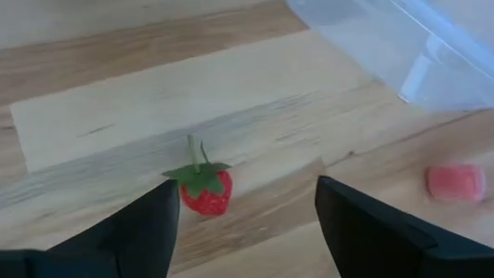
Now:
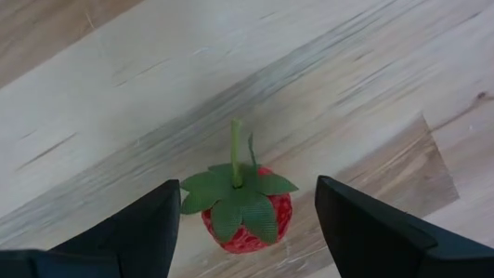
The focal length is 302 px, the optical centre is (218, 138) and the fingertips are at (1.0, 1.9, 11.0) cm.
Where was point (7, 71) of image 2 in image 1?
[87, 77]
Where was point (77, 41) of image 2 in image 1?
[136, 71]
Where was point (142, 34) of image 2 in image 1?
[176, 77]
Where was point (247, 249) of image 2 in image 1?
[208, 211]
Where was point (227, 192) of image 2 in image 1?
[193, 177]
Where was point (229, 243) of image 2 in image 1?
[197, 200]
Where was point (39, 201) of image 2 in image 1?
[81, 161]
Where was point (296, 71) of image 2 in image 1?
[256, 117]
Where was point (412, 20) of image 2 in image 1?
[320, 105]
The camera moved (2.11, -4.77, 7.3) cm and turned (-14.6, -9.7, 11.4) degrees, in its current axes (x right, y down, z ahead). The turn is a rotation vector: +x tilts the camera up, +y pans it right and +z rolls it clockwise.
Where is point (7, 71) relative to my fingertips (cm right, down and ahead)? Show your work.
In image 1: (87, 77)
Lens distortion: small
Without the rotation = (87, 77) rotated by (14.6, 9.7, -11.4) degrees = (120, 21)
Disparity in x = 120 - 7 = 113 px
Pixels from centre = 120 - 218 = -98 px
Depth = (focal length * move right - pixels from centre * move ahead) / disparity = (302 * 2.11 - (-98) * 7.3) / 113 = (637.22 - (-715.4)) / 113 = 1352.62 / 113 = 12.0 cm
Right of the camera = (x - centre x) * depth / focal length = (7 - 218) * 12.0 / 302 = -8.4 cm
Down from the camera = (y - centre y) * depth / focal length = (71 - 138) * 12.0 / 302 = -2.7 cm
Offset = (right, down, depth) - fingertips = (-8.4, -2.7, 12.0) - (1.0, 1.9, 11.0) = (-9.4, -4.6, 1.0) cm
Is that point where the fingertips would close? no
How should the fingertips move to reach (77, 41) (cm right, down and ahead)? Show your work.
In image 1: (136, 71)
Lens distortion: small
Without the rotation = (136, 71) rotated by (14.6, 9.7, -11.4) degrees = (164, 2)
Disparity in x = 164 - 77 = 87 px
Pixels from centre = 164 - 218 = -54 px
Depth = (focal length * move right - pixels from centre * move ahead) / disparity = (302 * 2.11 - (-54) * 7.3) / 87 = (637.22 - (-394.2)) / 87 = 1031.42 / 87 = 11.9 cm
Right of the camera = (x - centre x) * depth / focal length = (77 - 218) * 11.9 / 302 = -5.6 cm
Down from the camera = (y - centre y) * depth / focal length = (41 - 138) * 11.9 / 302 = -3.8 cm
Offset = (right, down, depth) - fingertips = (-5.6, -3.8, 11.9) - (1.0, 1.9, 11.0) = (-6.6, -5.7, 0.9) cm
Is that point where the fingertips would close? no
